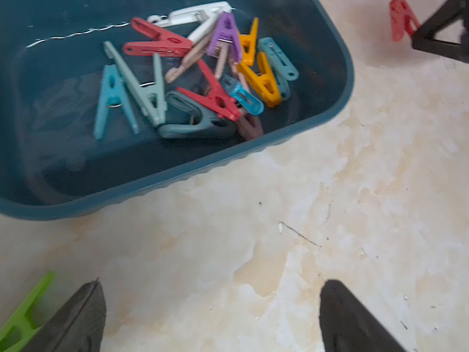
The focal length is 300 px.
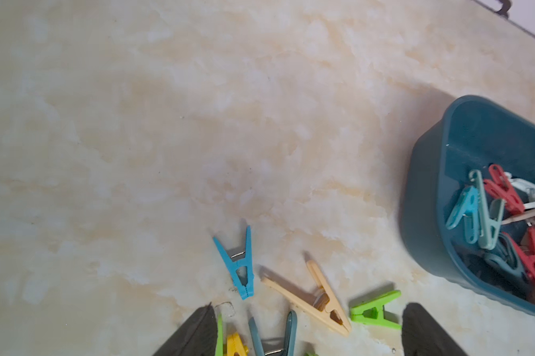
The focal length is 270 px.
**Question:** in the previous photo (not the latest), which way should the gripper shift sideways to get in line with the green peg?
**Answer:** Left

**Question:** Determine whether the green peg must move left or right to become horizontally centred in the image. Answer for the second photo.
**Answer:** Left

